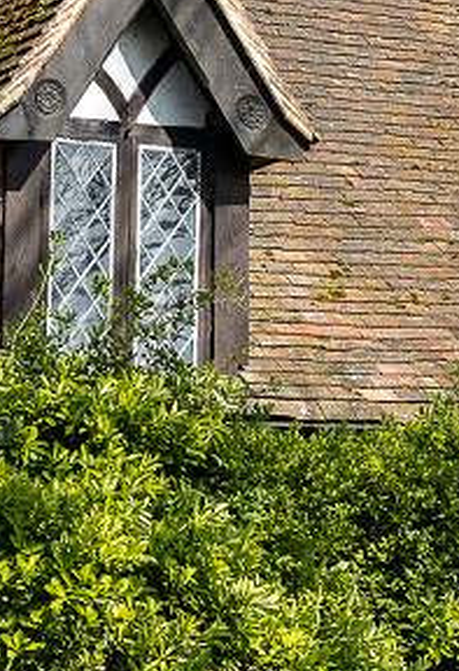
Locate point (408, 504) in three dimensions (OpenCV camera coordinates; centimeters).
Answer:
(85, 80, 1667)

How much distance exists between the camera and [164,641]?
1333 centimetres

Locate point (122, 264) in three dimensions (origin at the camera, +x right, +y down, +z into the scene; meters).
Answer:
(-0.61, -0.41, 20.21)

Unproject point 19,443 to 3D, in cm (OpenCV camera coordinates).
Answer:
(-85, 44, 1432)

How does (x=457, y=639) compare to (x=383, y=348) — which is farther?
(x=383, y=348)

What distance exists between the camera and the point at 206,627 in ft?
45.9

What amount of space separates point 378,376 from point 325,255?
6.25 feet

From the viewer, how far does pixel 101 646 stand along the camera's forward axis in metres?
13.2

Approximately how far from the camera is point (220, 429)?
15.5 m

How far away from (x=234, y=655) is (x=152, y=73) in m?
7.08

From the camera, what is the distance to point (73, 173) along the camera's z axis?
66.3 ft

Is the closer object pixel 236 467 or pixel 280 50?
pixel 236 467

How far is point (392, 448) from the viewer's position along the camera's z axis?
17.0 m

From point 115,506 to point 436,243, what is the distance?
11.1 meters

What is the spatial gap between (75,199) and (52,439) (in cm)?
540

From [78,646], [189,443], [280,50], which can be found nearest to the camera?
[78,646]

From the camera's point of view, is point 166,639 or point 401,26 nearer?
point 166,639

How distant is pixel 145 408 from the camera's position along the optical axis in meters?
15.0

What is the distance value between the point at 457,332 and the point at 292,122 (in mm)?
2818

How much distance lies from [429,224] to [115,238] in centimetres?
480

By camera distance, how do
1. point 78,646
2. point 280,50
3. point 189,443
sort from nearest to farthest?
point 78,646 < point 189,443 < point 280,50

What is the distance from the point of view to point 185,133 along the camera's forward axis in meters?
20.7

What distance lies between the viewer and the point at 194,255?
20750 millimetres
